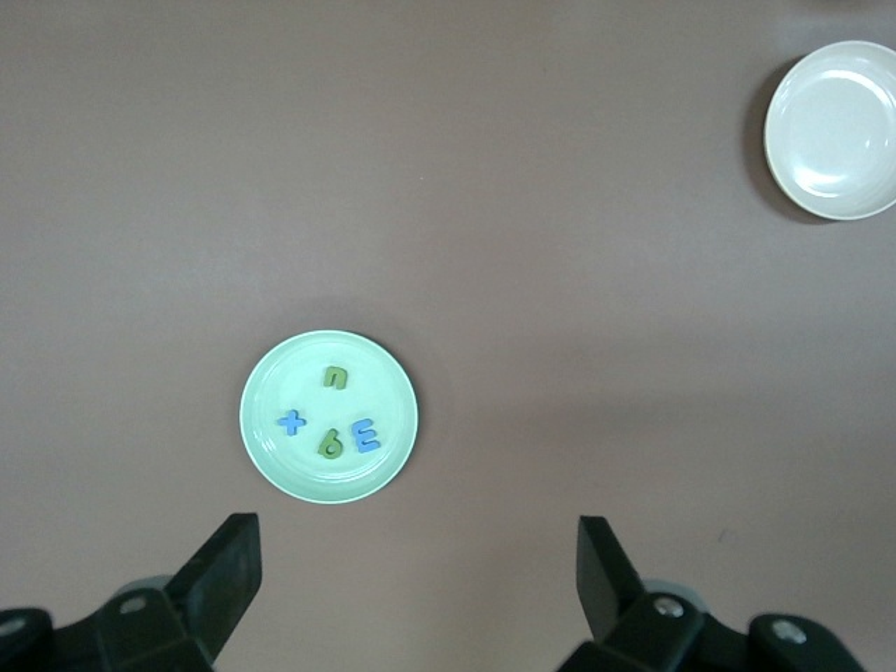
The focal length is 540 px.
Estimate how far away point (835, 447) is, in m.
0.672
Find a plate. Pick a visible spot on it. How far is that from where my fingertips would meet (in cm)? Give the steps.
Where the fingertips would meet: pixel (418, 547), depth ≈ 16.4 cm
Plate: pixel (832, 111), depth ≈ 63.4 cm
Ahead = object depth - fingertip depth = 63.4 - 16.4 = 47.0 cm
Right of the fingertips ≈ 45.8 cm
Down from the fingertips ≈ -33.4 cm
Total distance = √(ahead² + right² + down²) = √(47.0² + 45.8² + (-33.4)²) = 73.6 cm
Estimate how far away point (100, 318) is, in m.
0.613
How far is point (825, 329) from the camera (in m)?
0.660
